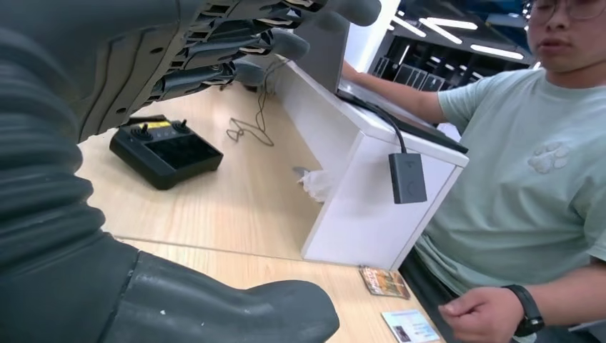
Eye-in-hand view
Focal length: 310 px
If I'm looking through this camera, how far away is point (x=386, y=141)? Use cm. Reply in plain English.
Answer:
The depth is 40.5 centimetres.
What's the as-the-crow-flies distance from point (x=152, y=176) to point (x=371, y=225)? Use cm. Reply in plain English.
Answer:
I'd say 34.7 centimetres.
In this picture, how far from the camera is point (x=371, y=225)? Use cm. Reply in plain English.
Answer:
47.4 centimetres, roughly.
How far does point (x=570, y=244) lie from the point of view of this shot? Use cm. Reply in plain English.
Answer:
Depth: 55.4 centimetres.
Camera-to-point (x=524, y=141) range? Use cm. Reply in plain English.
Answer:
It's roughly 61.1 centimetres from the lens.
Estimate depth: point (x=209, y=220). Use cm. Reply in plain English.
Answer:
47.1 centimetres from the camera.
